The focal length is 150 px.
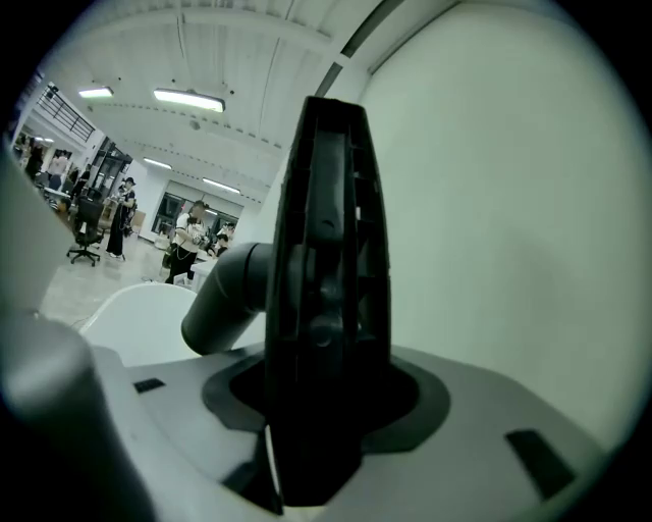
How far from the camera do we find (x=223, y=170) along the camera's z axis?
137.14 inches

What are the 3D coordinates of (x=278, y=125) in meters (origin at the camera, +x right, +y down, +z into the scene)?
(-0.691, -1.990, 1.774)

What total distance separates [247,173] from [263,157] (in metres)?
1.167

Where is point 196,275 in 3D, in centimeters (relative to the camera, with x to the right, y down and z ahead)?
(-123.7, 13.7, 121.2)

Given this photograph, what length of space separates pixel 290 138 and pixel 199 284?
85.71 inches

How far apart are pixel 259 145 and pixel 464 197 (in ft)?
10.188

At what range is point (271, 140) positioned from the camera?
211.5 centimetres

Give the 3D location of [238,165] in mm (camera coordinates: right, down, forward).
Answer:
(-2153, -2377, 3160)

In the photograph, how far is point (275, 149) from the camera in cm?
227.5

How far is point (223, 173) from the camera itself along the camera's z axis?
3542 mm

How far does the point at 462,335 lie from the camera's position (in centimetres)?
7.7

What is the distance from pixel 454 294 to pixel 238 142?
322.4 cm

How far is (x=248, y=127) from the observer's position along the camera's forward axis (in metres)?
1.875

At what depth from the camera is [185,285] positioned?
1.295 m

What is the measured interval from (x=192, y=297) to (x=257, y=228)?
0.888 metres

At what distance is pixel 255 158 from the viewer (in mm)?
2748

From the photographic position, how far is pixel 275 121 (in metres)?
1.697
